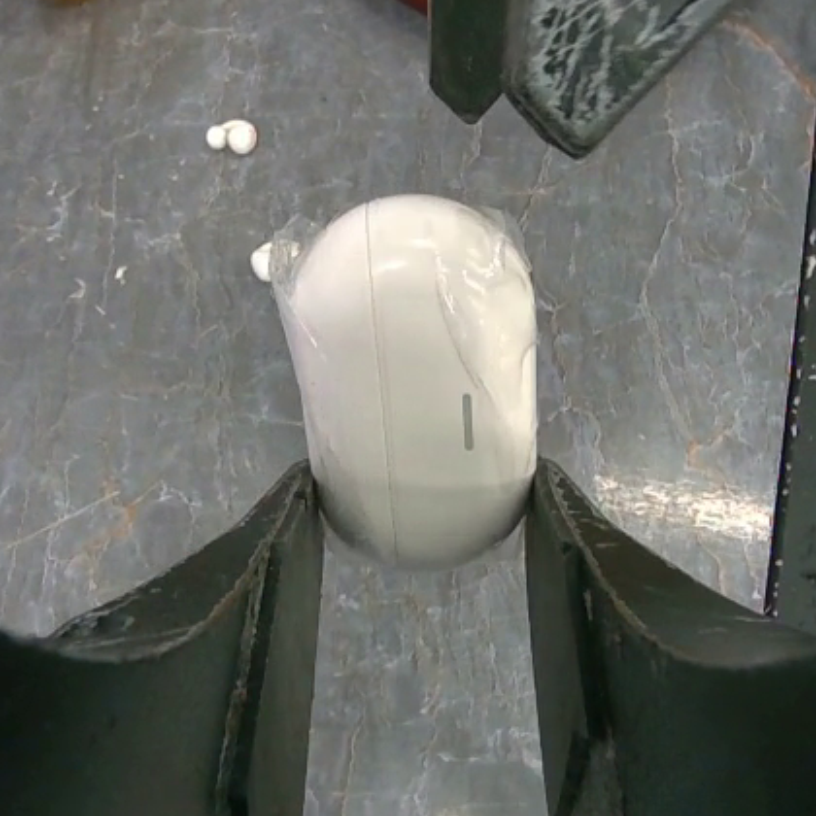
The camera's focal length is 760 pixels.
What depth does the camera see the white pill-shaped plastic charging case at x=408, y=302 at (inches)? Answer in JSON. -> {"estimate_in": 4.4}
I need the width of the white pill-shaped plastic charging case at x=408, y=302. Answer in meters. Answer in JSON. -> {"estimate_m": 0.038}
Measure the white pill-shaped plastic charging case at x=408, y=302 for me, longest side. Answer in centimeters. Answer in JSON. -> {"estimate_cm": 6.2}
